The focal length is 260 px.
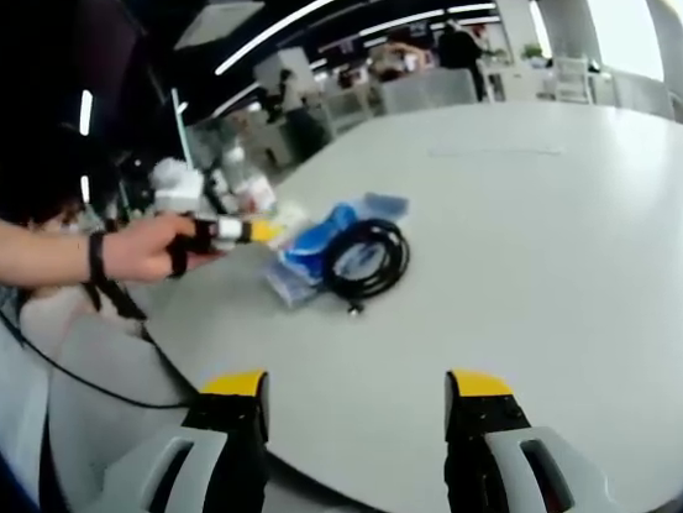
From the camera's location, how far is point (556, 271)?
0.193 m

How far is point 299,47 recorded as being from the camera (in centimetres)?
297.0

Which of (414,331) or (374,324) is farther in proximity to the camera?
(374,324)

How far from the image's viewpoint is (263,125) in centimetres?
371.2

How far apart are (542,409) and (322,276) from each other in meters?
0.255

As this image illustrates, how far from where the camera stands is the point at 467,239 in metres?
0.280

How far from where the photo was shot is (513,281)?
210mm

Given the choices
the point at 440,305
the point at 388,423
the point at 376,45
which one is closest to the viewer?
the point at 388,423

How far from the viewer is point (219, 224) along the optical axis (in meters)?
0.301

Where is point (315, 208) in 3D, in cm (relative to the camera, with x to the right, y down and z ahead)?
(-5.0, -9.3, 50.2)

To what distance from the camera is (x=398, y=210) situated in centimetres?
34.5

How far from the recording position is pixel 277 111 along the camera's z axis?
3.504 meters

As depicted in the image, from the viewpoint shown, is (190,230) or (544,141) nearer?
(190,230)

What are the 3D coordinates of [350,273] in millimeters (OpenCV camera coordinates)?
(10, 20, 307)

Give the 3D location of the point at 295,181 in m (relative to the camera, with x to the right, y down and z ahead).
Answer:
(-0.129, -0.212, 0.711)

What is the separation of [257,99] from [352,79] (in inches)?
74.77

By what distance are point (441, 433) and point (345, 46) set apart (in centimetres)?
393.4

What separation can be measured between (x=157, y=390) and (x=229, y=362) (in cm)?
15.4

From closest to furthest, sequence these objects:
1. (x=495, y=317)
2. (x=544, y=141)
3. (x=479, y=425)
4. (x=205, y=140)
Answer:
(x=479, y=425), (x=495, y=317), (x=544, y=141), (x=205, y=140)

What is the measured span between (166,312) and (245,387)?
46.0 cm

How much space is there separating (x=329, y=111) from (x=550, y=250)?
2.890 metres

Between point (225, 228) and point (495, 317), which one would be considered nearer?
point (495, 317)

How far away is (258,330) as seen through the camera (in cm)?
29.2
